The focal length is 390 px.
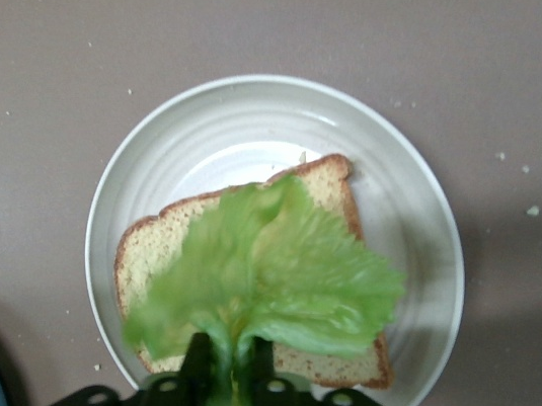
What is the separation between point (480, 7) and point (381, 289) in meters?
0.144

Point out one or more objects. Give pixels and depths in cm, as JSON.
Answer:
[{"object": "plate", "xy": [410, 205], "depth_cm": 18.5}, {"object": "lettuce", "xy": [267, 279], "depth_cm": 14.7}, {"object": "bread", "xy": [333, 188], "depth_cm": 19.2}]

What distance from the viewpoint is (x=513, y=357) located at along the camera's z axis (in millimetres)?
195

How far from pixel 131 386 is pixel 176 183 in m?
0.140

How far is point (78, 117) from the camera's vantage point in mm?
252

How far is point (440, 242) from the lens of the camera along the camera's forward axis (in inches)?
7.09

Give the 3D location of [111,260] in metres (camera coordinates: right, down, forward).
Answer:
(-0.094, 0.034, 0.228)

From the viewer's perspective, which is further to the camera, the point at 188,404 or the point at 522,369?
the point at 522,369

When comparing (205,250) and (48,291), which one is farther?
(48,291)

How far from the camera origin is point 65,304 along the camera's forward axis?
0.263m

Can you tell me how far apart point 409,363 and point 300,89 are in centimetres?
14.4

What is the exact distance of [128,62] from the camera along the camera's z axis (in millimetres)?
241

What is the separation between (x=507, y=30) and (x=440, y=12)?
3.1 cm

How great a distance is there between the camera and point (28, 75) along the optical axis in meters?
0.261

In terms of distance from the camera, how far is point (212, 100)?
8.02 inches

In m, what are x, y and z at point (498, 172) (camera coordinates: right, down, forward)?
(0.110, -0.015, 0.192)

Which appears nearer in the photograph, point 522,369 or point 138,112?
point 522,369

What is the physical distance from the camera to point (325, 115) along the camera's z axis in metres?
0.192
